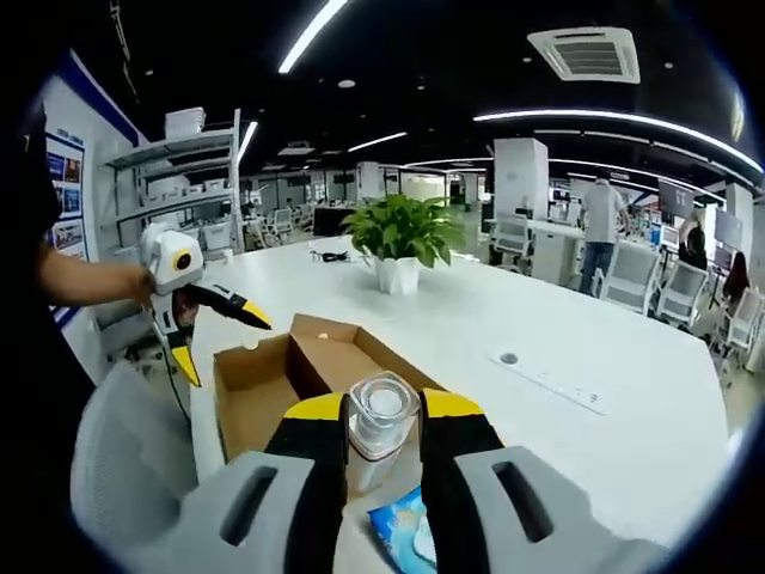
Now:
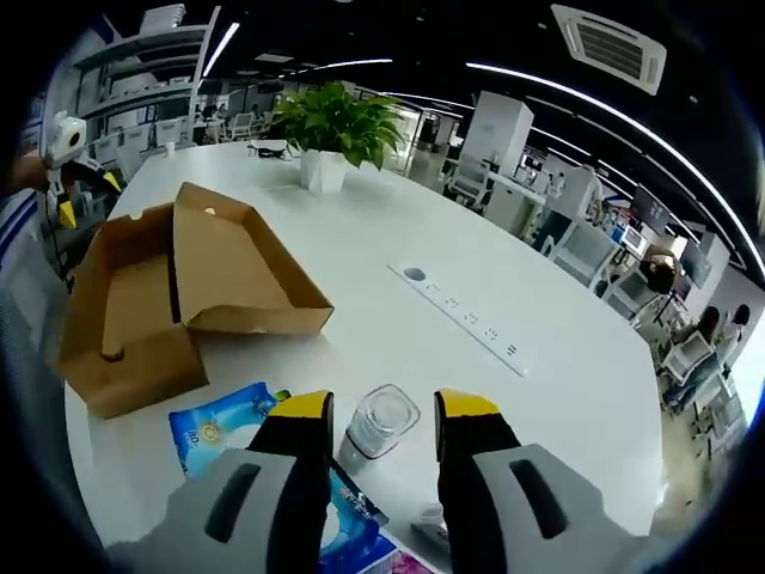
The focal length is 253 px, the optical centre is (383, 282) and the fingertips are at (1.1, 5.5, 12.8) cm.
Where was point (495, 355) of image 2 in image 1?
[584, 407]
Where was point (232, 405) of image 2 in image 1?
[416, 497]
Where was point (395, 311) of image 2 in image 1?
[505, 395]
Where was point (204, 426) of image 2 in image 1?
[402, 514]
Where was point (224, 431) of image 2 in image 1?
[416, 515]
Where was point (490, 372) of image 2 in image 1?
[582, 421]
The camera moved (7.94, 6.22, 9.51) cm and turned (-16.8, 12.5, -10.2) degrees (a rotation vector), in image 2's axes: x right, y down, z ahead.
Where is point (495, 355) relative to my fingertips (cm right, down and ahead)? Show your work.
Match in image 1: (584, 407)
Lens distortion: too large to triangulate
Estimated depth ≈ 33.0 cm
Right of the camera ≈ 16.2 cm
Down from the camera ≈ 10.6 cm
Offset = (right, down, depth) - fingertips = (16.2, 10.6, 33.0) - (1.1, 5.5, 12.8) = (15.1, 5.1, 20.2) cm
Would closing now pinch that exact spot? no
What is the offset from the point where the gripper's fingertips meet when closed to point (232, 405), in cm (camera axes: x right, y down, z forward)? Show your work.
Match in image 1: (416, 497)
Lens distortion: too large to triangulate
Estimated depth ≈ 16.2 cm
Right of the camera ≈ -12.4 cm
Down from the camera ≈ 10.1 cm
Offset = (right, down, depth) - fingertips = (-12.4, 10.1, 16.2) - (1.1, 5.5, 12.8) = (-13.5, 4.6, 3.4) cm
Would closing now pinch that exact spot? no
